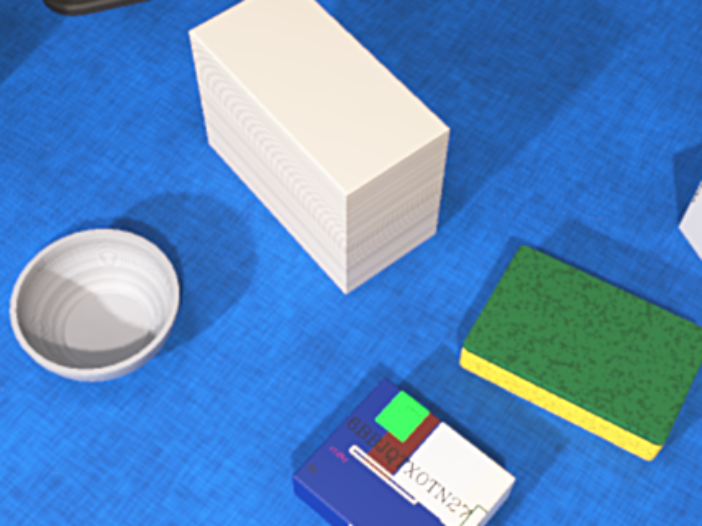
Question: Is the box seen at (402, 487) less than 900 mm from the camera?
Answer: Yes

Question: Now find how far the bowl seen at (95, 305) is from the sponge seen at (586, 351).
Answer: Around 272 mm, point to point.

Question: How far are the surface at (604, 405) and the box seen at (402, 487) from each other?
Answer: I get 115 mm.

Question: Is the bowl seen at (95, 305) more distant from the camera than 330 mm?
Answer: Yes

Question: Measure how far the surface at (409, 371) and the surface at (586, 148) are from each other.
Answer: The distance is about 192 mm.

Question: Report the depth value at the sponge seen at (586, 351).
Answer: It's about 563 mm away.

Question: Along the viewing direction, how far away is the surface at (409, 371)?
Answer: Looks like 586 mm.

Question: Need depth of the surface at (89, 294) from the camera.
Answer: The camera is 604 mm from the surface at (89, 294).

